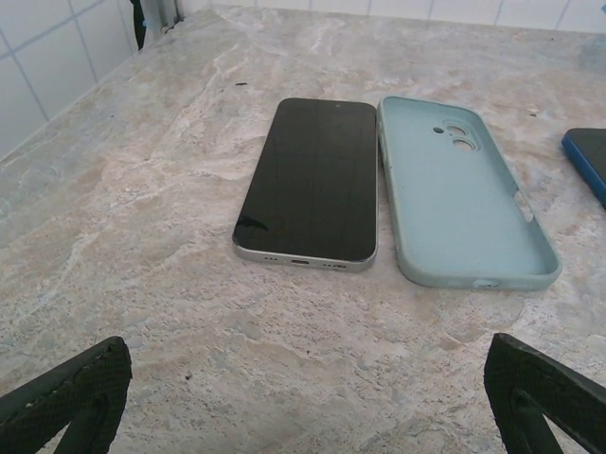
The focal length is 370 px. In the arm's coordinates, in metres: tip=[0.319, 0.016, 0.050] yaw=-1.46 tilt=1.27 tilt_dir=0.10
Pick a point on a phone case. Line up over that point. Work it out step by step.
Phone case: pixel (468, 231)
Spot straight below the gripper: (302, 419)
Error right in the picture ≈ 0.083 m
Error up in the picture ≈ 0.086 m
Picture right, in the arm's axes = (cos(yaw), sin(yaw)) = (cos(-1.46), sin(-1.46)) = (0.111, -0.994)
Picture up, in the arm's axes = (-sin(yaw), cos(yaw)) = (0.994, 0.111)
Move = error right × picture right + error up × picture up = 0.083 × (0.111, -0.994) + 0.086 × (0.994, 0.111) = (0.095, -0.073) m
Goal = tip + move = (0.319, 0.016) + (0.095, -0.073) = (0.414, -0.057) m
Length of the move = √(0.095² + (-0.073)²) = 0.120 m
Lined up already (within 0.02 m)? 0.120 ≥ 0.02, so no
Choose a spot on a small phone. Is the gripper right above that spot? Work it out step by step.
Small phone: pixel (583, 144)
Spot straight below the gripper: (302, 419)
Error right in the picture ≈ 0.180 m
Error up in the picture ≈ 0.160 m
Picture right, in the arm's axes = (cos(yaw), sin(yaw)) = (cos(-1.46), sin(-1.46)) = (0.111, -0.994)
Picture up, in the arm's axes = (-sin(yaw), cos(yaw)) = (0.994, 0.111)
Move = error right × picture right + error up × picture up = 0.180 × (0.111, -0.994) + 0.160 × (0.994, 0.111) = (0.179, -0.161) m
Goal = tip + move = (0.319, 0.016) + (0.179, -0.161) = (0.498, -0.145) m
Length of the move = √(0.179² + (-0.161)²) = 0.241 m
Lined up (within 0.02 m)? 0.241 ≥ 0.02, so no
